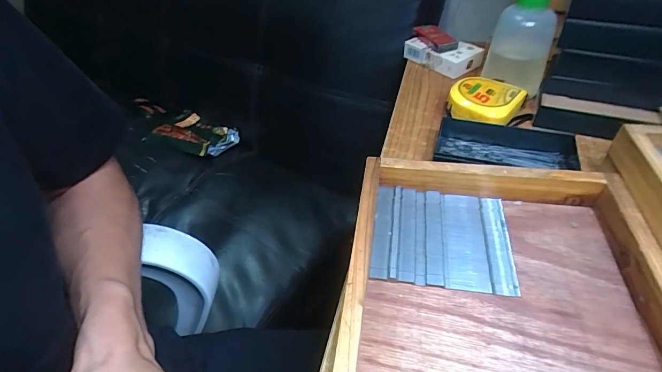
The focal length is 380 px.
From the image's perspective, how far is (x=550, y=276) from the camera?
0.876 feet

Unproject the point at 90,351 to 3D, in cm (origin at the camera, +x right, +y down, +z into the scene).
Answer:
(-15.1, 10.4, 23.5)

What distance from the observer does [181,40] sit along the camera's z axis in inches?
45.03

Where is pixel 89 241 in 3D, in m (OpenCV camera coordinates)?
(-0.199, 0.046, 0.310)

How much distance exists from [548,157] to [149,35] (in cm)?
126.5

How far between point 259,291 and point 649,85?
2.075ft

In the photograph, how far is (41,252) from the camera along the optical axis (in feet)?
0.85

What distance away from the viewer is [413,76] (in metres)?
0.49

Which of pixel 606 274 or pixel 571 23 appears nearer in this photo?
pixel 606 274

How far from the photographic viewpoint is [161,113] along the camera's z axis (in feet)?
3.88

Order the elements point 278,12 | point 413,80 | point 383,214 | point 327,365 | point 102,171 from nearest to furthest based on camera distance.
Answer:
point 327,365 → point 383,214 → point 102,171 → point 413,80 → point 278,12

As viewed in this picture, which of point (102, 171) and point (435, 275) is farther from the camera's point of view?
point (102, 171)

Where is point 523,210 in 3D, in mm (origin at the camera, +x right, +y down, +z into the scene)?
(162, 20, 316)

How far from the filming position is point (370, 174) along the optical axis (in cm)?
30.9

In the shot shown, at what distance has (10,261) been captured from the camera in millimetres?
234

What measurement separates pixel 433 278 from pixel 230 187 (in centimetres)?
66.6

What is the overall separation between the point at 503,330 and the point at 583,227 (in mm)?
121

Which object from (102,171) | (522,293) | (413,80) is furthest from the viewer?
(413,80)

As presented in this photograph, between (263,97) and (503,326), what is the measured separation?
89.7 cm

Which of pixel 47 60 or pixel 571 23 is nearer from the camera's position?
pixel 47 60

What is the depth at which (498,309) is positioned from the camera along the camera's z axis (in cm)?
25.1

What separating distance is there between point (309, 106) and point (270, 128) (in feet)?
0.62

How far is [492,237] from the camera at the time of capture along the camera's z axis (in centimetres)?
29.2
